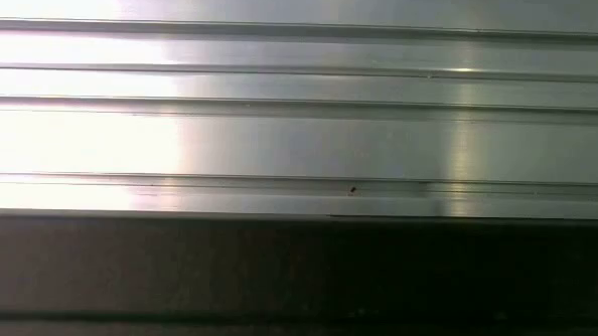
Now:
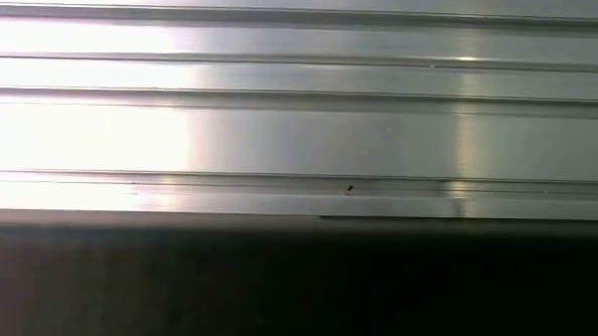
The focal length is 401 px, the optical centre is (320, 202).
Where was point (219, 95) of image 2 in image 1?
[220, 103]
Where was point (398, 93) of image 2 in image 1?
[395, 102]
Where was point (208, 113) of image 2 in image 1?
[209, 120]
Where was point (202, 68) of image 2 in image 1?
[202, 79]
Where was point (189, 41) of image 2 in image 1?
[188, 53]
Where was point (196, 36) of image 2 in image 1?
[195, 49]
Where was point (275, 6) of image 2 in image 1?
[275, 17]
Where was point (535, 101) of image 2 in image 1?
[529, 111]
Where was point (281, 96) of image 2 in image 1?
[281, 105]
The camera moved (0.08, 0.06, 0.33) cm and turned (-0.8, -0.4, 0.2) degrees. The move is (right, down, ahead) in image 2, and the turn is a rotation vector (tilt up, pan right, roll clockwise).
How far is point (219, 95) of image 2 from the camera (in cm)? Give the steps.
In image 1: (220, 103)
Lens distortion: small
With the camera's turn undone = (220, 103) rotated by (0.8, 0.4, -0.2) degrees = (222, 98)
Disparity in x = 222 - 219 = 3 px, too small to triangulate
Depth ≈ 19.4 cm
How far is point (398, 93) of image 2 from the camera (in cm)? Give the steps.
In image 1: (395, 102)
Lens distortion: small
With the camera's turn undone = (395, 102) rotated by (0.8, 0.4, -0.2) degrees = (398, 96)
Disparity in y = 96 - 93 = 3 px, too small to triangulate
Depth ≈ 19.6 cm
